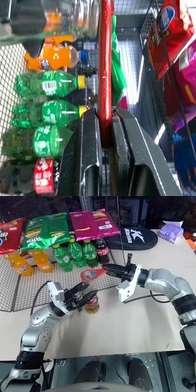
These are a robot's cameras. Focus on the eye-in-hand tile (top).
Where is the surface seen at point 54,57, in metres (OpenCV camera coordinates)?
(-0.110, -0.102, 0.398)

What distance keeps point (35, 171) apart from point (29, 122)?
99 millimetres

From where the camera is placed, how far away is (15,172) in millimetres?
267

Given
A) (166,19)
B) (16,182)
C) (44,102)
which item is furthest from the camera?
(166,19)

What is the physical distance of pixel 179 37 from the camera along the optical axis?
38.9 cm

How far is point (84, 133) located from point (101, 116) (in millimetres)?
14

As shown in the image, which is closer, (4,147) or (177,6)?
(4,147)

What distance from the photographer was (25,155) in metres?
0.283

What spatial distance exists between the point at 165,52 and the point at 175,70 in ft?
0.288

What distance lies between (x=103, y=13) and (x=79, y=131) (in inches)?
2.62

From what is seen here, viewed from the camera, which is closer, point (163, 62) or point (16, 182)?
point (16, 182)

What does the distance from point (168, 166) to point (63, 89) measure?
12.02 inches

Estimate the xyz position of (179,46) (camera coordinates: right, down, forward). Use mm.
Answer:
(197, -125, 402)

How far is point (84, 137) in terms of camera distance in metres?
0.069

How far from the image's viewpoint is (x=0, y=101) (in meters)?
0.287

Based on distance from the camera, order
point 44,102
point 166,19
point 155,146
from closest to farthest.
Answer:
point 155,146 → point 44,102 → point 166,19

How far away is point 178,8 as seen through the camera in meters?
0.367

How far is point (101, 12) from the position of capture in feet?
0.302

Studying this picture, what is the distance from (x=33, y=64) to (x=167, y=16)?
1.149 ft

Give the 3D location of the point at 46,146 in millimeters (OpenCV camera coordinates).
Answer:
(-90, 86, 278)

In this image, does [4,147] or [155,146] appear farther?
[4,147]

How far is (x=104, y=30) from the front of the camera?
8.7 centimetres

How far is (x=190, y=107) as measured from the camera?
332 millimetres
